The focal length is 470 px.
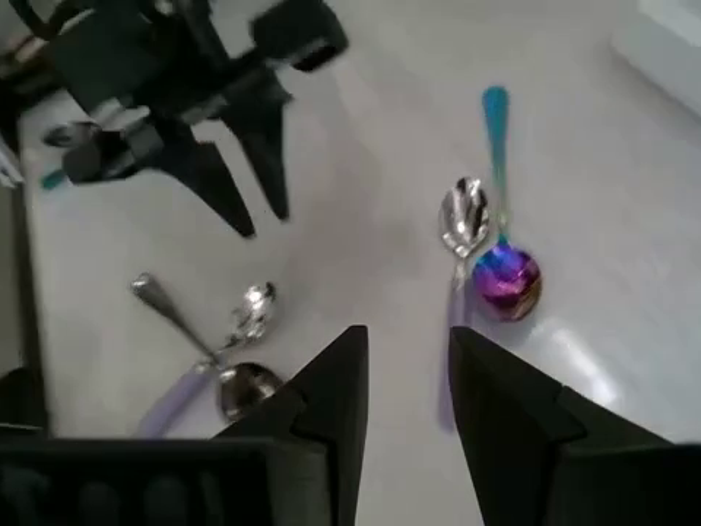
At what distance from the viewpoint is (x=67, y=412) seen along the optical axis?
0.362 metres

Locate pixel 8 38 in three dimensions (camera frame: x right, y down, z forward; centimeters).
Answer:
(-44.1, -28.9, 61.9)

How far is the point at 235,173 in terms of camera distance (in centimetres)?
41.9

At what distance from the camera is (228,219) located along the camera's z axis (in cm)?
28.9

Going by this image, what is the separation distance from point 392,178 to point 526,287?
14.3 centimetres

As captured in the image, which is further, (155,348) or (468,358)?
(155,348)

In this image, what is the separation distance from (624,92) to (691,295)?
160 mm

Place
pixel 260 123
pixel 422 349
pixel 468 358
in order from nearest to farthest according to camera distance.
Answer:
pixel 468 358 → pixel 260 123 → pixel 422 349

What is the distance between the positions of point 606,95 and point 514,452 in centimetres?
35.1

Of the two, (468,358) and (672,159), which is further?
(672,159)

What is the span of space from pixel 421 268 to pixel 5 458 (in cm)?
30.0

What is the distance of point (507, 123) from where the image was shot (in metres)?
0.355

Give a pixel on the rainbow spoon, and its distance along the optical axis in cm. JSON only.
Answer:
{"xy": [506, 276], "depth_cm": 27.5}

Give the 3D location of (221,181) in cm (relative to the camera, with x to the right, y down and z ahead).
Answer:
(-7.8, -4.9, 28.9)

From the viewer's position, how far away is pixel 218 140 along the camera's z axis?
0.442m

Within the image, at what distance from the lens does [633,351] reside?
0.859 feet

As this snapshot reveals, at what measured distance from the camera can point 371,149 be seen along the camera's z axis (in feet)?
1.261

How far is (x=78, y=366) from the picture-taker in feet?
1.244
